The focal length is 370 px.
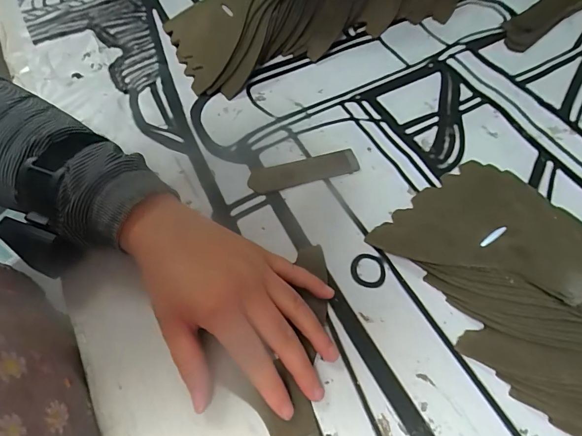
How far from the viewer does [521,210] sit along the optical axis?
1.028ft

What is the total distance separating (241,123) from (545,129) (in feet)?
1.045

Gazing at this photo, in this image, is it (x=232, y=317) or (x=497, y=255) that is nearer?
(x=232, y=317)

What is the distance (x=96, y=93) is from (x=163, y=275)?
0.302m

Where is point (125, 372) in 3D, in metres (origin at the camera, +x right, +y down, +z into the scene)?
(-0.121, 0.113, 0.270)

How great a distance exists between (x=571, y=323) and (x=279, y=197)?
241mm

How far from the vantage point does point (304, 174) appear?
0.363 meters

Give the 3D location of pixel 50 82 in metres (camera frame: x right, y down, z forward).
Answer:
(-0.308, -0.173, 0.472)

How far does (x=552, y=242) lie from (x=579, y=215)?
3.12 inches

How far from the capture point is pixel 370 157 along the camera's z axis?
0.369 metres

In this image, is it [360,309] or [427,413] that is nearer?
[427,413]

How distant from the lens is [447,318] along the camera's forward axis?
284 mm

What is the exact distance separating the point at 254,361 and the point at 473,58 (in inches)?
16.77

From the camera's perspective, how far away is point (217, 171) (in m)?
0.374

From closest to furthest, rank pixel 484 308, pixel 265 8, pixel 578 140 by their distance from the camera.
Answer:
pixel 484 308 → pixel 578 140 → pixel 265 8

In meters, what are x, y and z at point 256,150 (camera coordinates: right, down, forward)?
(-0.037, -0.071, 0.392)

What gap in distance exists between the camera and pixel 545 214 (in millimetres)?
313

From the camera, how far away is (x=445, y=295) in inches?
11.50

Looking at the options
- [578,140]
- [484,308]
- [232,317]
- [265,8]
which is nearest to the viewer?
[232,317]

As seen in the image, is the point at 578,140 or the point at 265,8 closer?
the point at 578,140

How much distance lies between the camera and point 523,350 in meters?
0.257

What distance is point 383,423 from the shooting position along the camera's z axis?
0.251m

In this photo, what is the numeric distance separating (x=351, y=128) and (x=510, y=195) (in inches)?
6.51
